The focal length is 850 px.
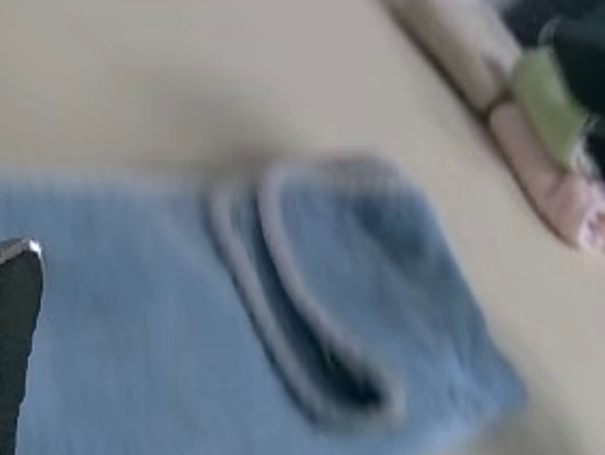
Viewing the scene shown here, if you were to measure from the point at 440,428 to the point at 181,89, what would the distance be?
166mm

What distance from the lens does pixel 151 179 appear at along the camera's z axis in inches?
10.87

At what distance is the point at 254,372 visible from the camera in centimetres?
24.4

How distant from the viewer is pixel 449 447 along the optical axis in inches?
12.46

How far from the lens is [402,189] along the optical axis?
1.237ft

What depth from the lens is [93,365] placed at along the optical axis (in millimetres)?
198

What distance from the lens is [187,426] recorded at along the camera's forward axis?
0.211 metres

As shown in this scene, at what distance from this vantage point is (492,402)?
0.359 m

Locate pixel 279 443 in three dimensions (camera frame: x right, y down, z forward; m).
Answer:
(-0.007, 0.059, 0.236)

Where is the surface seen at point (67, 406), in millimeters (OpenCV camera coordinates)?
(-52, 39, 184)

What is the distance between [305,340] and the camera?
270 millimetres

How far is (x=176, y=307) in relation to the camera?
0.772ft

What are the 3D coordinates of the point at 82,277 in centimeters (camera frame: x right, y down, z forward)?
(-5.7, 1.3, 21.5)

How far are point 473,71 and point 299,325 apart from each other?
443 mm
